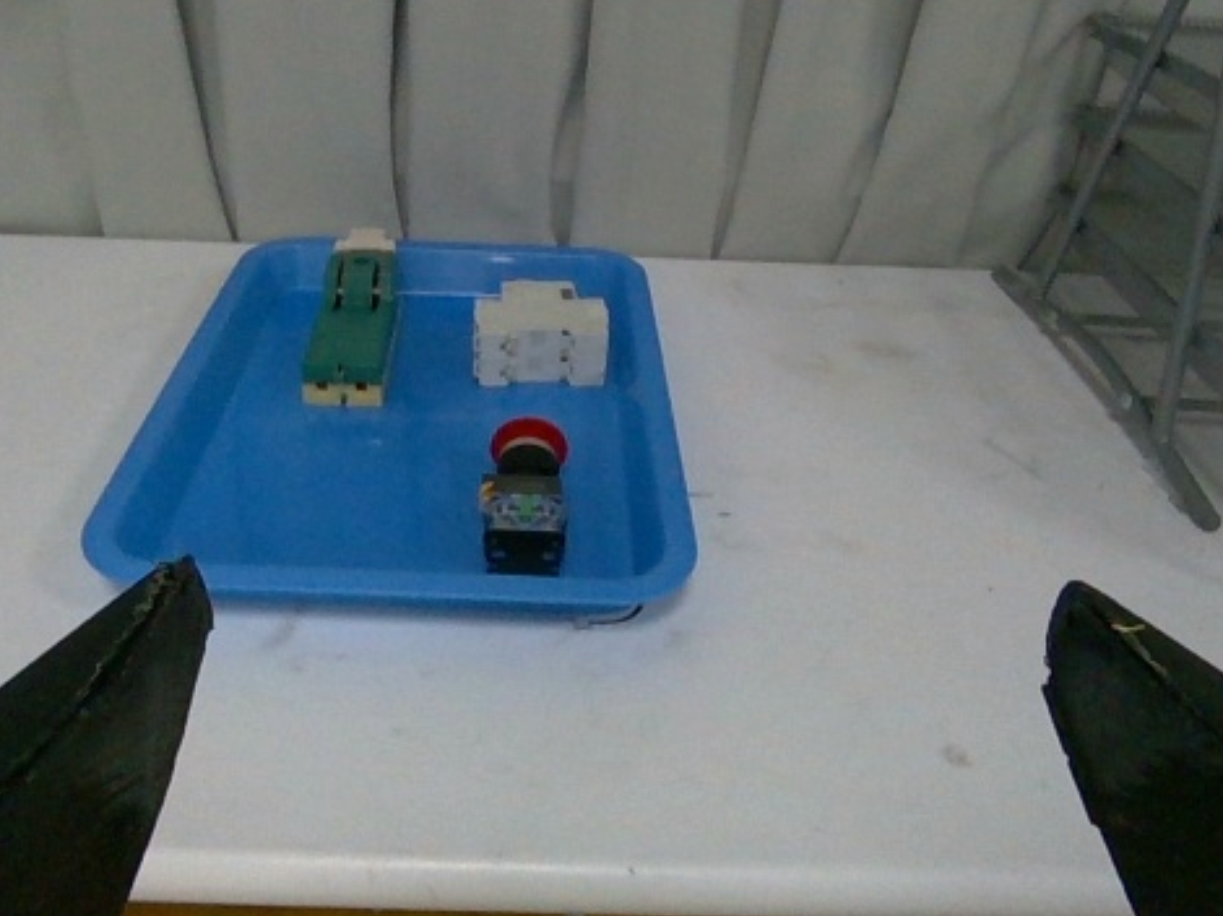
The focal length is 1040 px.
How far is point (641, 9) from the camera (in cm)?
63.5
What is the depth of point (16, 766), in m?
0.070
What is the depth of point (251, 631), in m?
0.439
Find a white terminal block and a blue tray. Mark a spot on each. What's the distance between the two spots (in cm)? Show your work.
White terminal block: pixel (545, 331), depth ≈ 58.5 cm
Blue tray: pixel (300, 506), depth ≈ 50.8 cm
Offset in the image plane ≈ 14.9 cm
Depth offset = 58.5 - 50.8 = 7.7 cm
Total distance = √(offset in the image plane² + depth offset²) = √(14.9² + 7.7²) = 16.8 cm
